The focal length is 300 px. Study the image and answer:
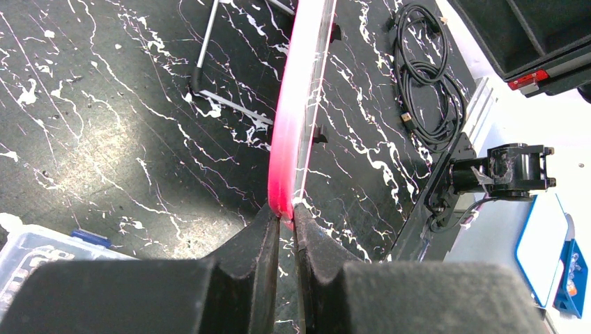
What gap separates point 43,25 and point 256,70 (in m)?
0.192

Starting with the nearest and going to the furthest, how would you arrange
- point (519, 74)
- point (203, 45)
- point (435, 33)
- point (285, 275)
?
point (519, 74) → point (203, 45) → point (285, 275) → point (435, 33)

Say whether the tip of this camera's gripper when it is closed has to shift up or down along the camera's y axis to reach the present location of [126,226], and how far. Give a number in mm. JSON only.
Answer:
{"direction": "down", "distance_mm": 31}

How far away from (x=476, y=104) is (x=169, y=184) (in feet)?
2.135

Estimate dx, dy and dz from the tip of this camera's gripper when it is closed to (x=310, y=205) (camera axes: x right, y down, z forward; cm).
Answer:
(2.8, 2.6, 22.3)

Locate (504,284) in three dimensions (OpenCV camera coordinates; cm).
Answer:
(2.3, 1.2, 3.2)

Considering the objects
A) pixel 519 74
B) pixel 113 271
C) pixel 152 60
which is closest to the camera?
pixel 113 271

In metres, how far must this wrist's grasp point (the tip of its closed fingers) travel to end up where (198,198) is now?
0.171

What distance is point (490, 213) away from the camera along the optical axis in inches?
25.45

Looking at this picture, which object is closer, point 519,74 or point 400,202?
point 519,74

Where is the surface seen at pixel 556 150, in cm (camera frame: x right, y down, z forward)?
(39.3, -2.9, 43.8)

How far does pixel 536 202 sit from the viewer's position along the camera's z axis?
0.794 metres

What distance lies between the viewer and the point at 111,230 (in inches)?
9.93

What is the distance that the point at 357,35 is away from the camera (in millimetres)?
451

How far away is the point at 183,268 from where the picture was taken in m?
0.033

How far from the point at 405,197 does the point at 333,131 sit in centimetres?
17.6

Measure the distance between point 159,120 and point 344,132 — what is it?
0.788 ft

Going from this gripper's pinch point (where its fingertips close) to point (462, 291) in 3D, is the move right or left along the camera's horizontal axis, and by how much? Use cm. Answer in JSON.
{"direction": "right", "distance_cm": 2.0}

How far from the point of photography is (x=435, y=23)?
0.560 metres

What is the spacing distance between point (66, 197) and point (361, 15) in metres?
0.448

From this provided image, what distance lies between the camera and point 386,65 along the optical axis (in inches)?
19.10

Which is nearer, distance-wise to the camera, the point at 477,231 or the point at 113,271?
the point at 113,271

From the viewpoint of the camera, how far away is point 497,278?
3.3cm

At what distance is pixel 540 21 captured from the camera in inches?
6.79

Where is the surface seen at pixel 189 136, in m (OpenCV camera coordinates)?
(-0.099, -0.033, 0.296)

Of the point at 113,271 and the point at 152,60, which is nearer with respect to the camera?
the point at 113,271

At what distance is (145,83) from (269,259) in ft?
0.841
